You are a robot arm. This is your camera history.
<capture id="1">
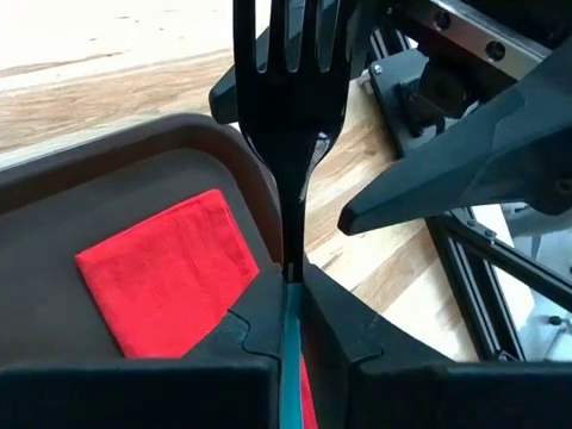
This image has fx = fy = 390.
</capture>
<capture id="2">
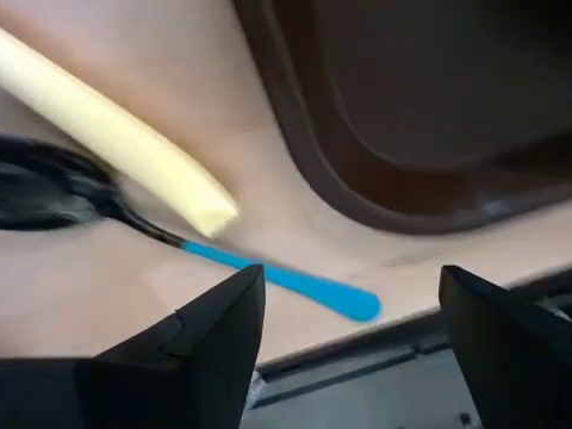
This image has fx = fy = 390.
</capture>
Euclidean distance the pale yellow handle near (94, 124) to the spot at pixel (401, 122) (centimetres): 10.7
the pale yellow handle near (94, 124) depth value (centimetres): 13.4
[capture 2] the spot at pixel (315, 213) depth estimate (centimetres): 16.9
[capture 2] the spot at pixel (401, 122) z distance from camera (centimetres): 14.3
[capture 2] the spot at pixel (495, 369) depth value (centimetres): 7.5
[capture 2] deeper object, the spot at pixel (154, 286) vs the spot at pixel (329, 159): spot at pixel (154, 286)
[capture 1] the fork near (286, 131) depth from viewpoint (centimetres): 9.0
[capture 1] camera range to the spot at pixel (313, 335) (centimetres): 8.3
